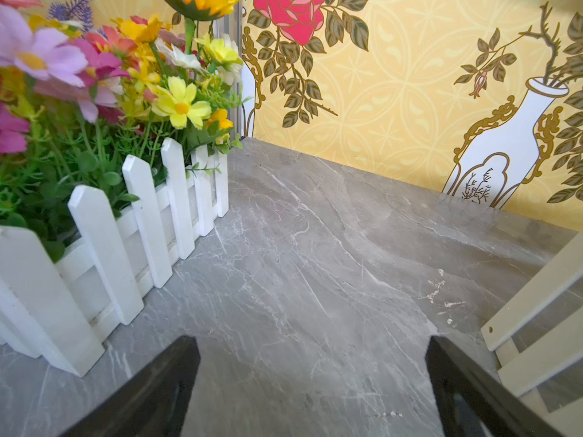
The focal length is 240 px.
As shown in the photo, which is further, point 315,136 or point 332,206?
point 315,136

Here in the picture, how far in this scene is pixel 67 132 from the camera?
13.2cm

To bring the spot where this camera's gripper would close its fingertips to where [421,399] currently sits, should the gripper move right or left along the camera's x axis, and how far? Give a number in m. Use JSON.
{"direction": "right", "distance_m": 0.097}

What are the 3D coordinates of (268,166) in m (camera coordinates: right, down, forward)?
(-0.039, -0.088, 0.443)

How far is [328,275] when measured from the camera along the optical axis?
27.4 cm

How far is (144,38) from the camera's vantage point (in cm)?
17.6

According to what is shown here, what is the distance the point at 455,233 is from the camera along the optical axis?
0.368 meters

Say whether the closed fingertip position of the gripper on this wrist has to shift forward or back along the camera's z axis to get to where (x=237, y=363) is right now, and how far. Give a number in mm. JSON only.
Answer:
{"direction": "forward", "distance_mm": 102}

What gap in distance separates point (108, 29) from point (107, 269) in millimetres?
151

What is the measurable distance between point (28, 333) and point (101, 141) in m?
0.112

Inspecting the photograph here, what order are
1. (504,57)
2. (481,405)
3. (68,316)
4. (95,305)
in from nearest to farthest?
(481,405) → (68,316) → (95,305) → (504,57)

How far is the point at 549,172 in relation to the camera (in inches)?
16.63

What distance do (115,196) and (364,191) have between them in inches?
14.09

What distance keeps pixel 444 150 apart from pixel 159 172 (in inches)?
19.22

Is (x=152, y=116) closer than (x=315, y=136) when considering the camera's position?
Yes

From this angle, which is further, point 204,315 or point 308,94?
point 308,94

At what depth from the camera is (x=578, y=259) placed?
6.42 inches

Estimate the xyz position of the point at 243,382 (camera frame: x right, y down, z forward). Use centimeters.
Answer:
(-3.5, 11.5, 18.9)

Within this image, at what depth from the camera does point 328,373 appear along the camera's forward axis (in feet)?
0.651

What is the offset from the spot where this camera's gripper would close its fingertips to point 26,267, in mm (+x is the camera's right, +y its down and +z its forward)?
(-134, -26, 31)

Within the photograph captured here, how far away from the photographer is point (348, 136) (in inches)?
19.49

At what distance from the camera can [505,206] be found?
47.7 cm

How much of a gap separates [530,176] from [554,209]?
9.3cm

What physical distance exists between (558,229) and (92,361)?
27.25 inches

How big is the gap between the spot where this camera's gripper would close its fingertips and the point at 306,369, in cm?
12.3

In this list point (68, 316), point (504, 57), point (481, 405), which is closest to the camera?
point (481, 405)

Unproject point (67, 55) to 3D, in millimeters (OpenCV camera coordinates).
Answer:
(-96, -66, 111)
